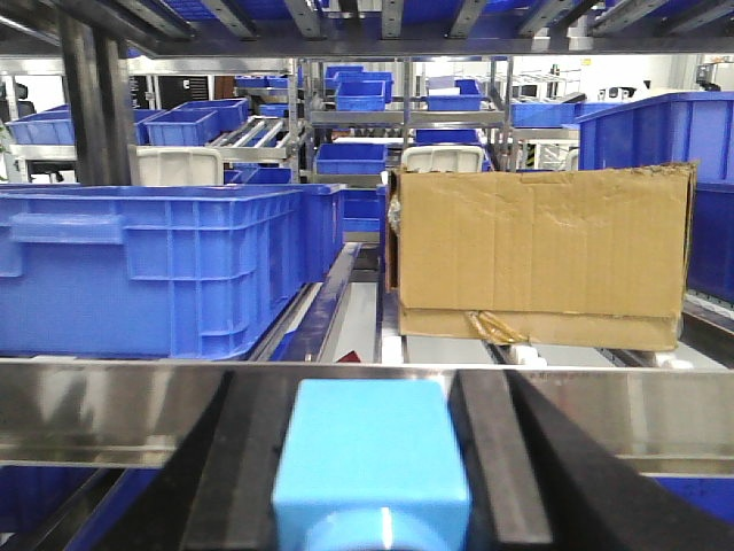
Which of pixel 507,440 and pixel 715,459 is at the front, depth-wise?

pixel 507,440

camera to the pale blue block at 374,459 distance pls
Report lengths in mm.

86

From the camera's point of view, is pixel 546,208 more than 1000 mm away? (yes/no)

No

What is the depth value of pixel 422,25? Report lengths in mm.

1060

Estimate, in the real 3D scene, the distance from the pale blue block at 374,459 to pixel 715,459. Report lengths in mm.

532

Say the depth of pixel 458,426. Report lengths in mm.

100

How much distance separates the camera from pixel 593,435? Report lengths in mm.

500

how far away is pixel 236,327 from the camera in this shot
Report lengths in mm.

568

